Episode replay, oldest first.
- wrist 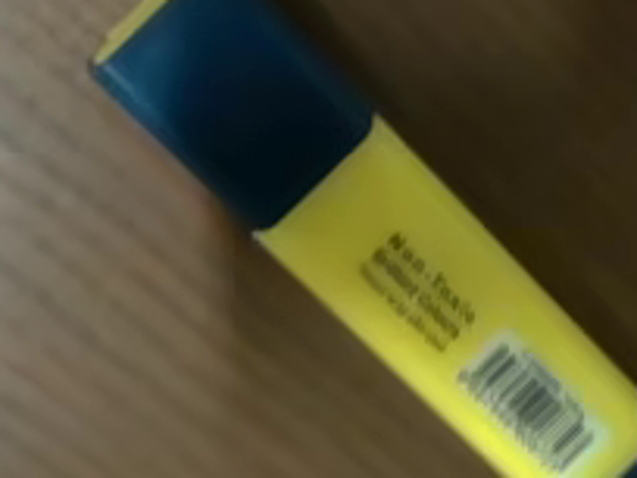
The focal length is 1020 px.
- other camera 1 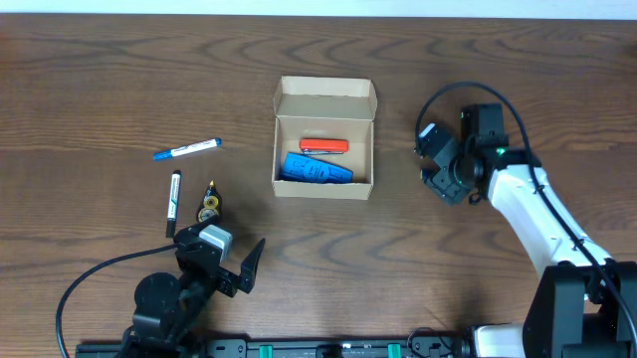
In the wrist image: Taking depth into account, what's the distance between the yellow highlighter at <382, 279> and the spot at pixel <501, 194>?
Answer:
roughly 31 mm
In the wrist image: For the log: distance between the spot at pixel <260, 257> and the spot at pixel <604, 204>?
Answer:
roughly 60 mm
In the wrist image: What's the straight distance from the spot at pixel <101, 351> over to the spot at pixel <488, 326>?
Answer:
roughly 60 mm
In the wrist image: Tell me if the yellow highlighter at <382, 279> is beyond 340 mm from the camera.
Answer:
no
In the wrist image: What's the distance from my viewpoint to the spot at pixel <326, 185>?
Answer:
roughly 143 mm
